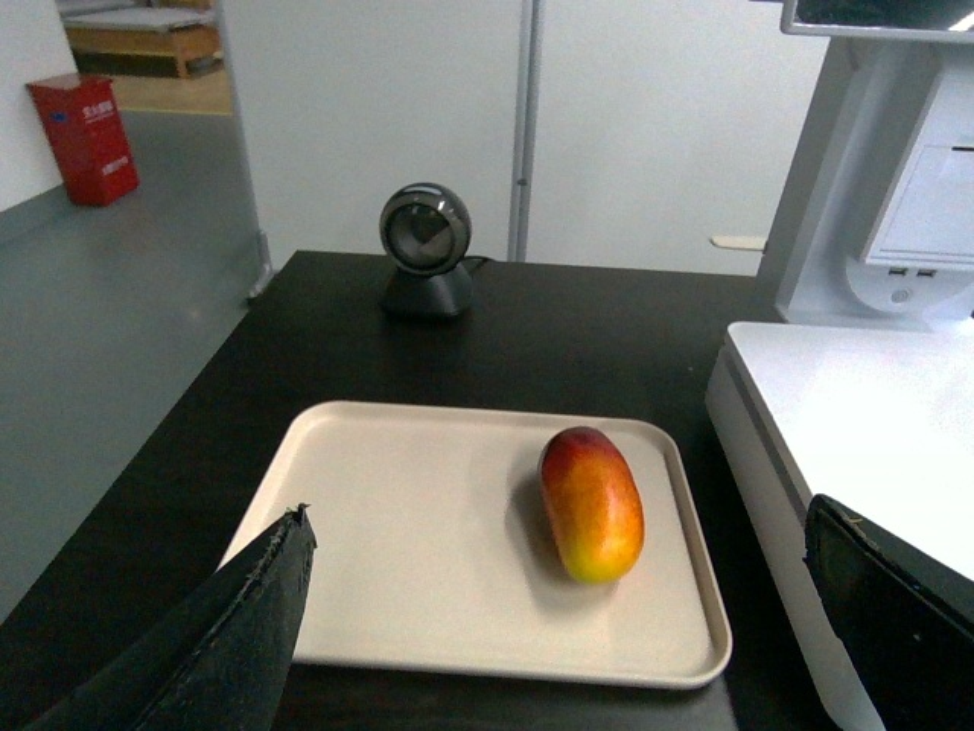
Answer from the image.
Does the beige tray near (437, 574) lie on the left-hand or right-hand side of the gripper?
left

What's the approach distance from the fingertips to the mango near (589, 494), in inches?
8.3

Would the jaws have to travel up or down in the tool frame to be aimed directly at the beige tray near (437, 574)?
down

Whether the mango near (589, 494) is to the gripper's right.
yes

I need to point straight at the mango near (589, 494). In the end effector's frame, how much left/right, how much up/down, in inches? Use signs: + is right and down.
[1.8, 7.1]

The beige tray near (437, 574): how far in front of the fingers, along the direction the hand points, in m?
0.194

